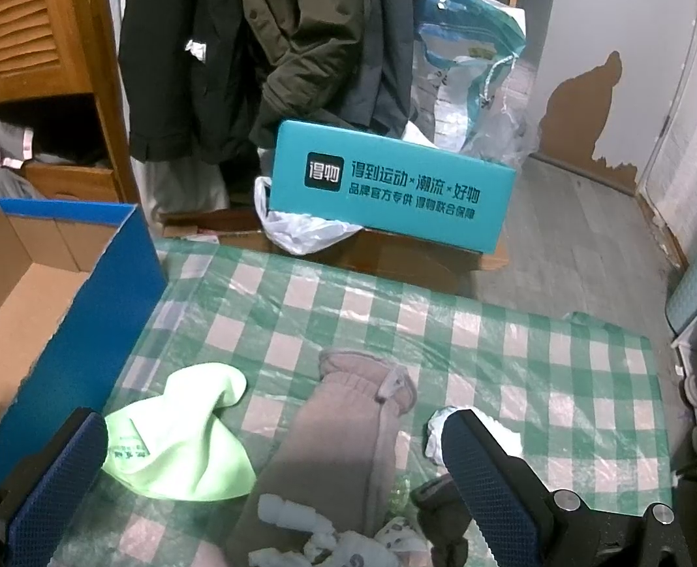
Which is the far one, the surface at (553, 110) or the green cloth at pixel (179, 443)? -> surface at (553, 110)
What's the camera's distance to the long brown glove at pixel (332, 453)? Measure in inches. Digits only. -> 11.0
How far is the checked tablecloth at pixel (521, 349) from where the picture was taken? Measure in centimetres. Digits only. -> 40.6
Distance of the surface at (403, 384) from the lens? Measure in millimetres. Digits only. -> 313
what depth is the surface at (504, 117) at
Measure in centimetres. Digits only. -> 54.2
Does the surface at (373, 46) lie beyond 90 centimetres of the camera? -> no
